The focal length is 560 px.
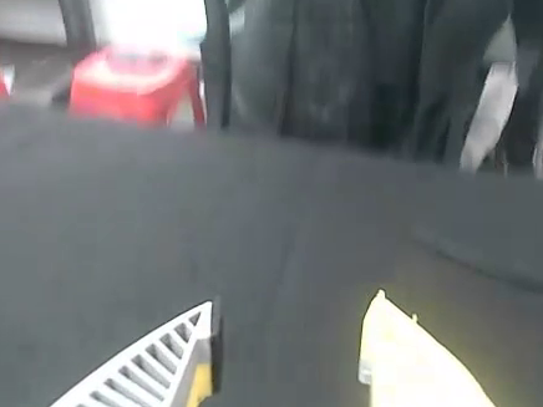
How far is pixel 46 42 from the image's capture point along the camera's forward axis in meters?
1.92

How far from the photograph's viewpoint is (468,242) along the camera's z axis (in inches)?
17.45

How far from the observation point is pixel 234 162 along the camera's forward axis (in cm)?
52.0

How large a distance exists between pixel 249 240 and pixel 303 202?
6.6cm

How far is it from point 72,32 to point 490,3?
1.53 meters

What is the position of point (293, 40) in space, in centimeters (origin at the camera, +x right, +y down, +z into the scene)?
(2.6, -20.1, 70.6)

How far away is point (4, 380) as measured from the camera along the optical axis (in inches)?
13.33

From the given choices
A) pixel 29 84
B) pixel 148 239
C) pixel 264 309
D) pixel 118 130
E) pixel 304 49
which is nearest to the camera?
pixel 264 309

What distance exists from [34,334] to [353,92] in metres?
0.50

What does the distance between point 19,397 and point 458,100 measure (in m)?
0.62

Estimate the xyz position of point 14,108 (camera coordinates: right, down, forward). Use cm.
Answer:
(-26.9, -9.9, 58.5)

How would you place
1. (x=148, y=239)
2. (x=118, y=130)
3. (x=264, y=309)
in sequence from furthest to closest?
1. (x=118, y=130)
2. (x=148, y=239)
3. (x=264, y=309)

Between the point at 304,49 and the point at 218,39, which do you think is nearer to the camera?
the point at 304,49

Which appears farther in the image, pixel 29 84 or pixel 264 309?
pixel 29 84

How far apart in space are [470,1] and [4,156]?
517 millimetres

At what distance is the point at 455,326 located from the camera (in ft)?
1.25

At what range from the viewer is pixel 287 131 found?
2.577 feet

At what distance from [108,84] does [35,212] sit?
791 mm

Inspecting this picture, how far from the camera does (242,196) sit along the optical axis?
0.48 metres

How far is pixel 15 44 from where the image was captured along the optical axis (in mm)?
1895

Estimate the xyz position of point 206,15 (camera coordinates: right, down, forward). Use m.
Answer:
(-0.091, -0.261, 0.792)

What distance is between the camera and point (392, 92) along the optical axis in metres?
0.73

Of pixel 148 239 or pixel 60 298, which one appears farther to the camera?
pixel 148 239
